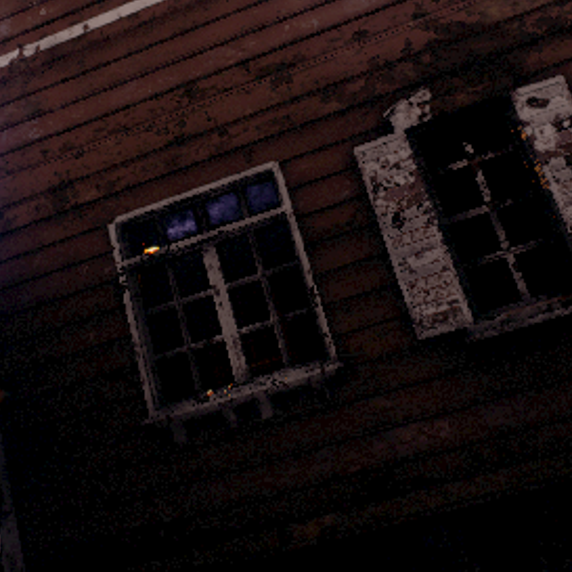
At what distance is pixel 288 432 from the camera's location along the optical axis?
4.82 m

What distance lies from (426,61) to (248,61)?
1345 millimetres

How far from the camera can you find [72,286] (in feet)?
17.1

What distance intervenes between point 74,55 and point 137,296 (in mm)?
2075

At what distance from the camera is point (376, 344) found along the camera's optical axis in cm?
468

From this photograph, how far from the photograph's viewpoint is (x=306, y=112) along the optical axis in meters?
4.81

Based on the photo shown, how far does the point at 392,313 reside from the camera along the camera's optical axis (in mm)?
4653

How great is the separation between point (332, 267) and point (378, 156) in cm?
84

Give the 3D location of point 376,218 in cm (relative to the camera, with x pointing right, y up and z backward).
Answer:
(62, 49, -468)

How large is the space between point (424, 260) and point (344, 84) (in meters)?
1.39

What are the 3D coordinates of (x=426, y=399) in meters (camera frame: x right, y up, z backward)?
(0.90, -0.68, -4.61)

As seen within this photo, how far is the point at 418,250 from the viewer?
4.57 m

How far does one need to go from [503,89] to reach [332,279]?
5.79 ft

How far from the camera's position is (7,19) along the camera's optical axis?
5.45 meters

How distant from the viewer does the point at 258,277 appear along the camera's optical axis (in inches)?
194

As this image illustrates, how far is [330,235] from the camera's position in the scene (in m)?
4.75

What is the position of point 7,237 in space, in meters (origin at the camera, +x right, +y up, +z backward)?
(-2.24, 0.41, -5.37)
